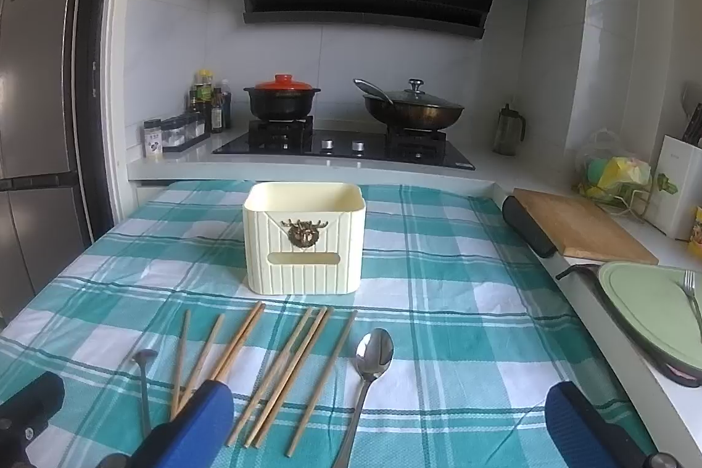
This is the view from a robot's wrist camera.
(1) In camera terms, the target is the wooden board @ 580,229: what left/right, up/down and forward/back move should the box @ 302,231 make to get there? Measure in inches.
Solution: 18 in to the right, 1 in up and 7 in forward
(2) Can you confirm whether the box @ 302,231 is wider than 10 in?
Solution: no
